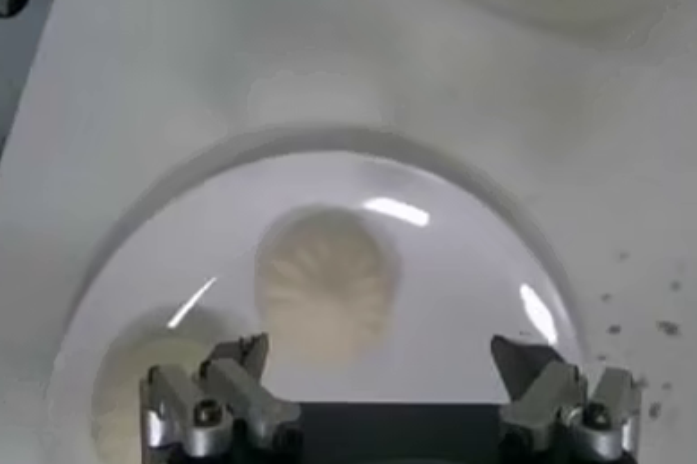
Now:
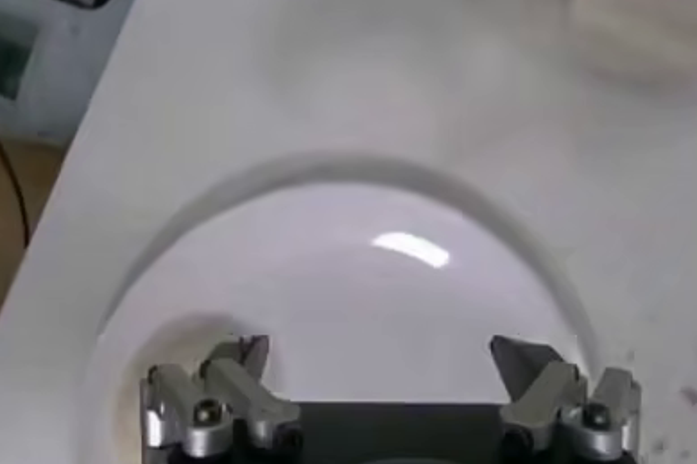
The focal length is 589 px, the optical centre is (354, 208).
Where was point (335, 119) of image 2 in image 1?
[287, 90]
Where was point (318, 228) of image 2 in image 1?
[282, 203]
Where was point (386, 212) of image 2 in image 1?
[352, 176]
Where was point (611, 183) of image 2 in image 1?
[570, 130]
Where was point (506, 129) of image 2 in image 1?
[461, 86]
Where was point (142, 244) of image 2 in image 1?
[93, 242]
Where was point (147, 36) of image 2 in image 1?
[75, 19]
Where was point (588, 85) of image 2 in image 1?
[536, 35]
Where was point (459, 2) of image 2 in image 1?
out of view
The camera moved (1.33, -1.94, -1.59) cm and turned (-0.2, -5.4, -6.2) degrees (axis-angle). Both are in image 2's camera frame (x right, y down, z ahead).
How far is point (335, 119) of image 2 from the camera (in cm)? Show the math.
Same point in image 1: (287, 90)
Lens distortion: small
Without the rotation = (287, 90) rotated by (0.2, 5.4, 6.2) degrees = (356, 85)
Disparity in y = 85 - 119 = -34 px
Pixels from centre = 85 - 208 = -123 px
Depth = (focal length × move down - pixels from centre × move ahead) / disparity = (589 × (-1.94) - (-123) × (-1.59)) / (-34) = (-1142.66 - 195.57) / (-34) = -1338.23 / (-34) = 39.4 cm
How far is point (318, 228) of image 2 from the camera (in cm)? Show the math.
Same point in image 1: (282, 203)
Lens distortion: small
Without the rotation = (282, 203) rotated by (0.2, 5.4, 6.2) degrees = (339, 196)
Disparity in y = 196 - 228 = -32 px
Pixels from centre = 196 - 208 = -12 px
Depth = (focal length × move down - pixels from centre × move ahead) / disparity = (589 × (-1.94) - (-12) × (-1.59)) / (-32) = (-1142.66 - 19.08) / (-32) = -1161.74 / (-32) = 36.3 cm
